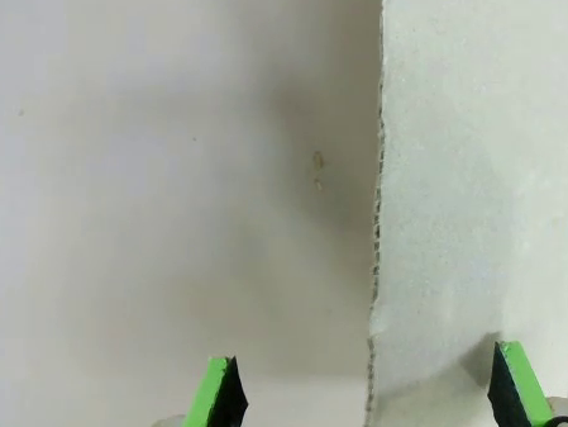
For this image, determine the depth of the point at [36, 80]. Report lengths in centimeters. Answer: That's 25.2 cm.
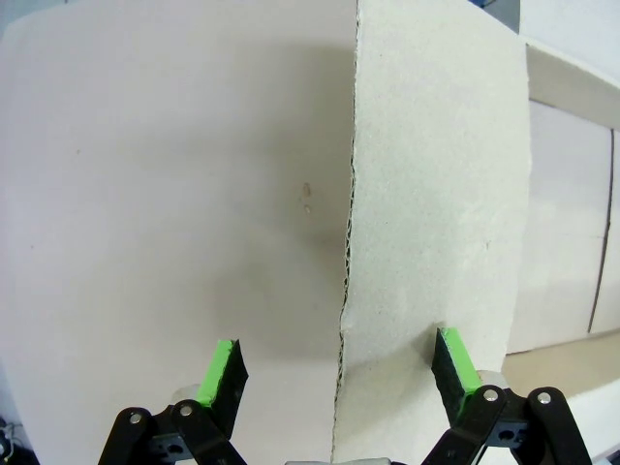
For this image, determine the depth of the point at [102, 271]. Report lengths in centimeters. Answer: That's 24.8 cm.
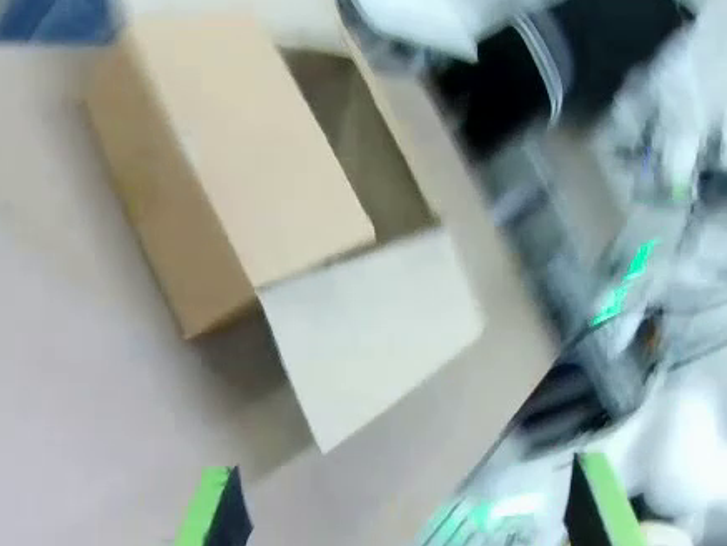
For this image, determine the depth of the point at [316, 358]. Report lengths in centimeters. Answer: That's 46.7 cm.
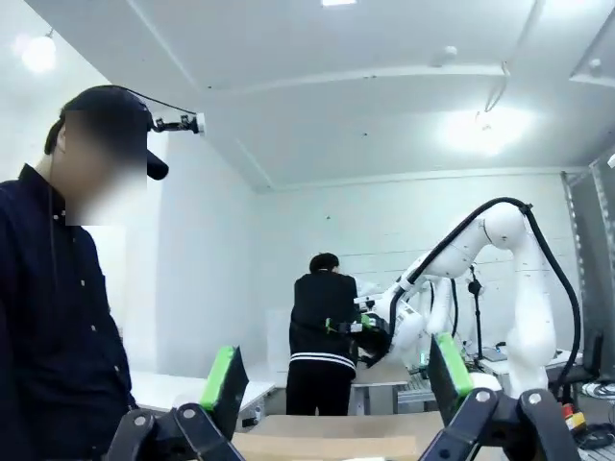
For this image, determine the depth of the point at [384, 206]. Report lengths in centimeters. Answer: That's 351.8 cm.
